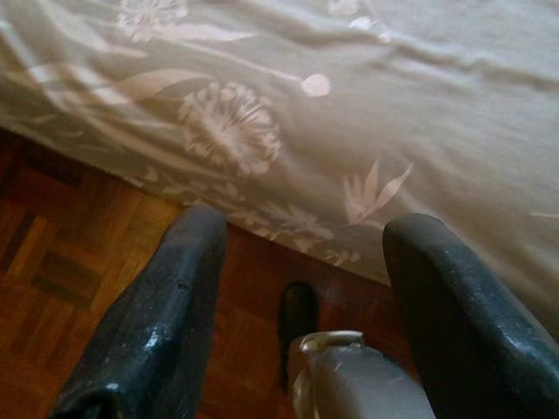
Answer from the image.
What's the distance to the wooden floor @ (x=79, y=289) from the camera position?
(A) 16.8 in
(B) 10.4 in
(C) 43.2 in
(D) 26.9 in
D
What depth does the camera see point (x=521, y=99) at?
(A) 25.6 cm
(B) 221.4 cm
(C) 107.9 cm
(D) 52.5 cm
A
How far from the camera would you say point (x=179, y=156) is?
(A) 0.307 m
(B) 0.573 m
A
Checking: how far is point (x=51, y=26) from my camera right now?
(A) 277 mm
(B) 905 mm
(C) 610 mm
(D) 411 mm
A
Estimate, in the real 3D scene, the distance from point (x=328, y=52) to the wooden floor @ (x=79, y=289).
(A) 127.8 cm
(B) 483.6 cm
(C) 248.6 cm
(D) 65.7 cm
D
